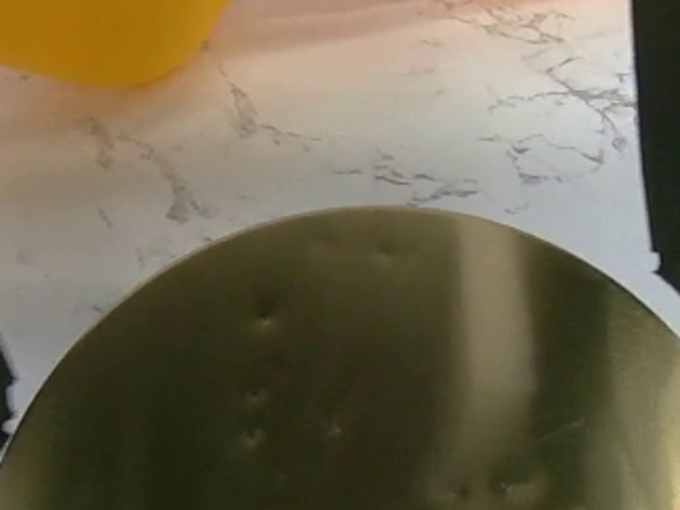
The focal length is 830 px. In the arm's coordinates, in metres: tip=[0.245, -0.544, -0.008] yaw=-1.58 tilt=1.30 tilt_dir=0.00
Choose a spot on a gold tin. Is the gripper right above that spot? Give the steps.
Gold tin: at (374, 502)
Spot straight below the gripper: (386, 482)
Gap right in the image ≈ 0.001 m
Gap up in the image ≈ -0.022 m
Image right, in the arm's axes = (cos(yaw), sin(yaw)) = (cos(-1.58), sin(-1.58)) = (-0.009, -1.000)
Image up, in the arm's axes = (-sin(yaw), cos(yaw)) = (1.000, -0.009)
Move = gap right * image right + gap up * image up = 0.001 * (-0.009, -1.000) + (-0.022) * (1.000, -0.009) = (-0.022, -0.001) m
Target = tip + move = (0.245, -0.544) + (-0.022, -0.001) = (0.223, -0.545) m
Length of the move = sqrt((-0.022)^2 + (-0.001)^2) = 0.022 m
Lined up (within 0.02 m)? 0.022 >= 0.02, so no
